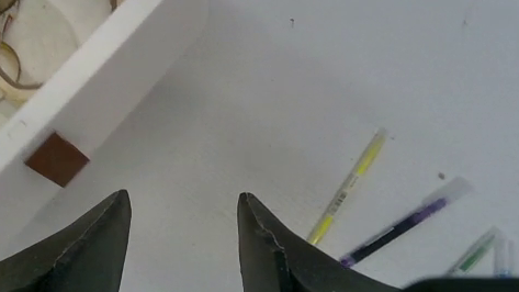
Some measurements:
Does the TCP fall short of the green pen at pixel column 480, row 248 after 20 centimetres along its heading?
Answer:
No
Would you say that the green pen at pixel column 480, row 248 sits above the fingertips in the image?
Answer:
No.
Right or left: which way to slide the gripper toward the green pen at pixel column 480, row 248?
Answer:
With the gripper as reference, the green pen at pixel column 480, row 248 sits to the right.
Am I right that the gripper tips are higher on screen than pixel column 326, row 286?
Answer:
Yes.
